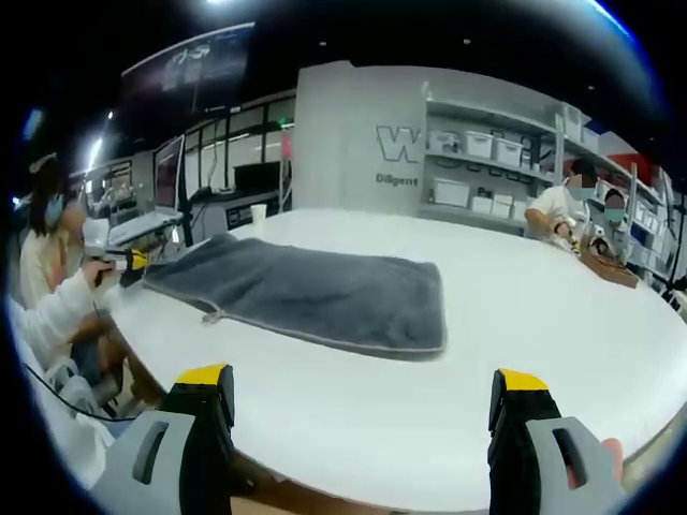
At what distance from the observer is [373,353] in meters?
0.281

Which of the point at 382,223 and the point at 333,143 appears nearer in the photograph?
the point at 382,223

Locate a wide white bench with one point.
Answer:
[558, 322]

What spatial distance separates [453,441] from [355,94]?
3212 mm

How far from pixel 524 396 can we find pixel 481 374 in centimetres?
21.2

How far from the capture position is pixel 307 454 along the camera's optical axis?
0.486ft

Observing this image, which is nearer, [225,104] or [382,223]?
[225,104]

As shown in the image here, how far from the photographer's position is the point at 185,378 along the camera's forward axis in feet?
0.236

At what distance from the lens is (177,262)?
46.5cm

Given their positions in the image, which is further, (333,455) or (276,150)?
(276,150)

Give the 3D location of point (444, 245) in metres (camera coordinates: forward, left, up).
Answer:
(0.748, -0.311, 0.077)

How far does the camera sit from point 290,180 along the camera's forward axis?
2756 millimetres

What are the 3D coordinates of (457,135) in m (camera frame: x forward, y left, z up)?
(1.908, -1.065, 1.376)

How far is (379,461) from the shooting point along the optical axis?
144 millimetres

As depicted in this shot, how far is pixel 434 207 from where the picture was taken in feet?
7.242

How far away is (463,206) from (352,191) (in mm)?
1402

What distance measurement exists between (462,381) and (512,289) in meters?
0.347

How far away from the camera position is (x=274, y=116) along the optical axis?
3027mm
